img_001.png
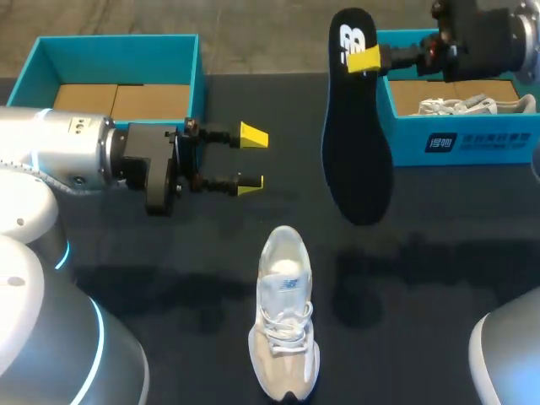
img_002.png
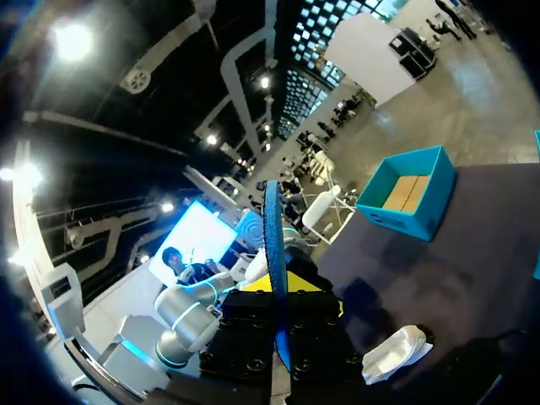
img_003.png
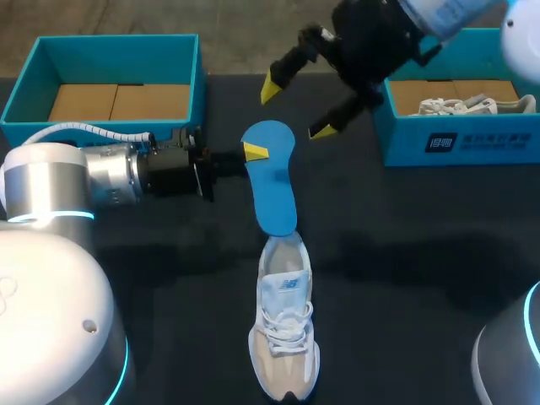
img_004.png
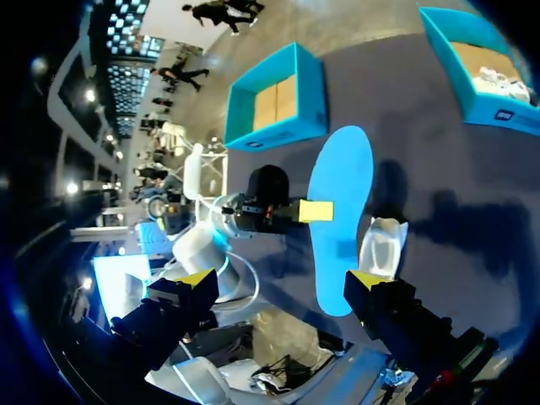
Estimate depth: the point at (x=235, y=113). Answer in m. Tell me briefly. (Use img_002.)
6.02m or so.

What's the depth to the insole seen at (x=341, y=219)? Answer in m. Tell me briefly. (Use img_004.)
Around 0.19m.

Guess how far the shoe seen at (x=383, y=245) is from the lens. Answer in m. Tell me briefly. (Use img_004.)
Approximately 0.33m.

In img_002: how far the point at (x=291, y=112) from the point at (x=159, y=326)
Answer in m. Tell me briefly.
7.80m

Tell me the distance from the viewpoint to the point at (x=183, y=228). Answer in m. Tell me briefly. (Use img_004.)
The point at (x=183, y=228) sits about 2.40m away.

